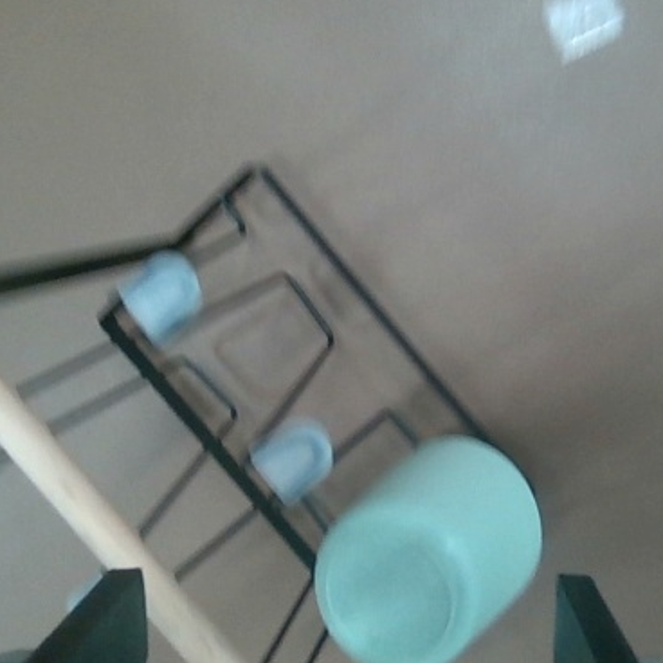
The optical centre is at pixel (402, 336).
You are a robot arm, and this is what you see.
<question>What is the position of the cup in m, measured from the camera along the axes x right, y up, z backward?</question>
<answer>(0.011, -0.074, -0.240)</answer>
